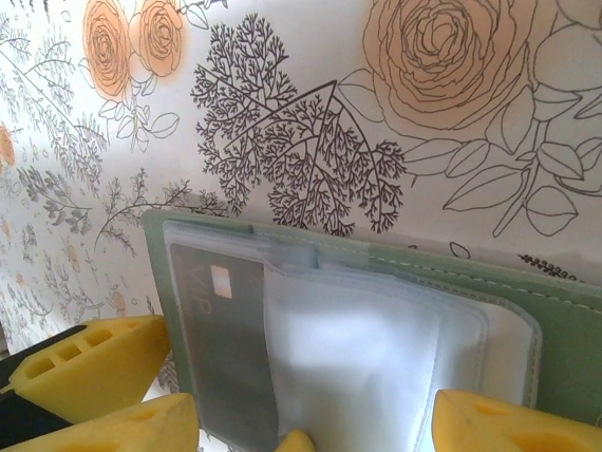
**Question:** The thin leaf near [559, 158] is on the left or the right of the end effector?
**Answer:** Looks like right.

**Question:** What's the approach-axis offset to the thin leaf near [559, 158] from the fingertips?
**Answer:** Approximately 8 mm.

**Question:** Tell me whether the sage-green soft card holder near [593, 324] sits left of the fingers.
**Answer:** No.

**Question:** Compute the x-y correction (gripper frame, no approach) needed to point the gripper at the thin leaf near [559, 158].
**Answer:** The gripper should go 46 mm to the right and 55 mm up.

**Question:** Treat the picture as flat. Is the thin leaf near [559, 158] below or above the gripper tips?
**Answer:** In the picture, the thin leaf near [559, 158] is above the gripper tips.

